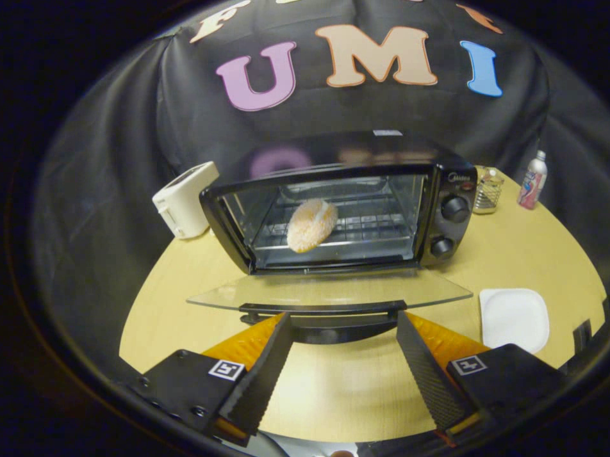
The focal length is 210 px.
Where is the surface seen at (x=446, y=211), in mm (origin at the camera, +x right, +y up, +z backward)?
(162, 25, -202)

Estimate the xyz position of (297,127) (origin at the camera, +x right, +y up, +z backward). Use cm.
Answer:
(-4.1, 39.4, -64.3)

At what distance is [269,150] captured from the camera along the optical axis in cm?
34.3

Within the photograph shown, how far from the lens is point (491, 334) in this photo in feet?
0.518

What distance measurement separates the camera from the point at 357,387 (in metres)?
0.177

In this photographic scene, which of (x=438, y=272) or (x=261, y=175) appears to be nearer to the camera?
(x=261, y=175)

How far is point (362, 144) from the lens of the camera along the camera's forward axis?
27.3 centimetres

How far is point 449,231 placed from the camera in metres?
0.226

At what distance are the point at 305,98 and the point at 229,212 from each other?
54.7 centimetres

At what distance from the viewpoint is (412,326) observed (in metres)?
0.104

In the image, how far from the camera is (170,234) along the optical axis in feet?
1.987

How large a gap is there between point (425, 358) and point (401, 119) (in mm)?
721

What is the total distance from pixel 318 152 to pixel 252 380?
0.286 m

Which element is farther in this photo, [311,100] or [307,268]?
[311,100]

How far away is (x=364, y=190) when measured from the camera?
0.439 meters

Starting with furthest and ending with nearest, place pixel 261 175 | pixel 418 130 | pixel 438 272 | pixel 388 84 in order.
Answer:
pixel 418 130, pixel 388 84, pixel 438 272, pixel 261 175

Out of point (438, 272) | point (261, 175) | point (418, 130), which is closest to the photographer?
point (261, 175)

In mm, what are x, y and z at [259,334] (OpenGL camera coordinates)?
(-32, -73, -112)

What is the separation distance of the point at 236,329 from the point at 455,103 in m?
0.896

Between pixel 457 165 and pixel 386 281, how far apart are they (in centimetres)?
21.7

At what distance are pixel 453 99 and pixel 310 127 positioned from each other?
19.88 inches

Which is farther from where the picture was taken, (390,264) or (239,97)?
(239,97)

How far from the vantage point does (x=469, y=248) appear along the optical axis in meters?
0.296
